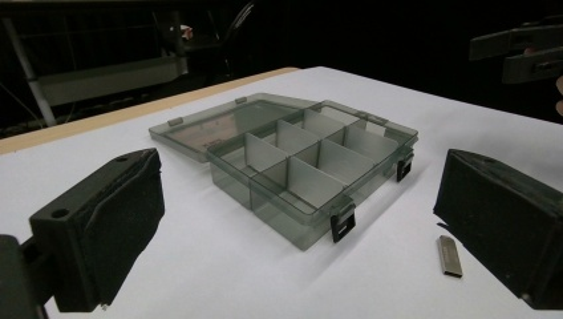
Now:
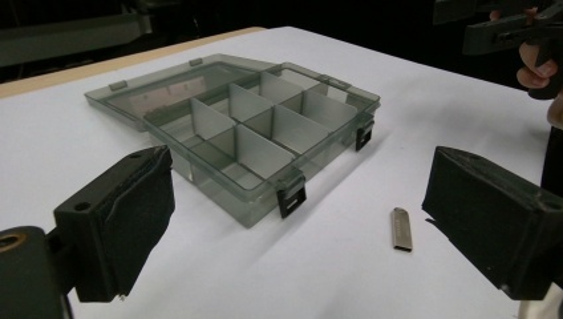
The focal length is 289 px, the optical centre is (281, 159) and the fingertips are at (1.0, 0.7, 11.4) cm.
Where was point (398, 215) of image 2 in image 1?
[445, 243]
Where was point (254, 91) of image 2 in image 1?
[298, 126]
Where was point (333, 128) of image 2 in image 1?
[378, 160]
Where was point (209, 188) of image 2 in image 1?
[265, 212]
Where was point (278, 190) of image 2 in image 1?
[331, 216]
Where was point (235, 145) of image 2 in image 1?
[287, 175]
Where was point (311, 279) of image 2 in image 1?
[366, 300]
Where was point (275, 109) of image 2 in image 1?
[321, 143]
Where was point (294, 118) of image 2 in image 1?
[340, 151]
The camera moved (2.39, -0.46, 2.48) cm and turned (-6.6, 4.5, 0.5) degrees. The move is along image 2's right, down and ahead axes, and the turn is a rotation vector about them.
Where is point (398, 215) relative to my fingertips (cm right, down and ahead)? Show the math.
Match in image 1: (445, 243)
Lens distortion: small, but the parallax is too slight for a reliable depth
Estimated depth ≈ 22.5 cm
Right of the camera = (x - centre x) × depth / focal length = (398 - 281) × 22.5 / 289 = 9.1 cm
Down from the camera = (y - centre y) × depth / focal length = (215 - 159) × 22.5 / 289 = 4.4 cm
From the fingertips = (right, down, depth) - fingertips = (9.1, 4.4, 22.5) - (1.0, 0.7, 11.4) = (8.1, 3.7, 11.1) cm
Between the fingers? no
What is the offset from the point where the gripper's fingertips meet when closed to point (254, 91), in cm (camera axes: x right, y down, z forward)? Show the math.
Match in image 1: (298, 126)
Lens distortion: small
Without the rotation = (298, 126) rotated by (6.6, -4.5, -0.5) degrees = (275, 92)
Shift in x = 275 - 254 = 21 px
Pixels from centre = 275 - 281 = -6 px
Depth = (focal length × move right - pixels from centre × move ahead) / shift = (289 × 2.39 - (-6) × 2.48) / 21 = (690.71 - (-14.88)) / 21 = 705.59 / 21 = 33.6 cm
Right of the camera = (x - centre x) × depth / focal length = (254 - 281) × 33.6 / 289 = -3.1 cm
Down from the camera = (y - centre y) × depth / focal length = (91 - 159) × 33.6 / 289 = -7.9 cm
From the fingertips = (right, down, depth) - fingertips = (-3.1, -7.9, 33.6) - (1.0, 0.7, 11.4) = (-4.1, -8.6, 22.2) cm
Between the fingers? no
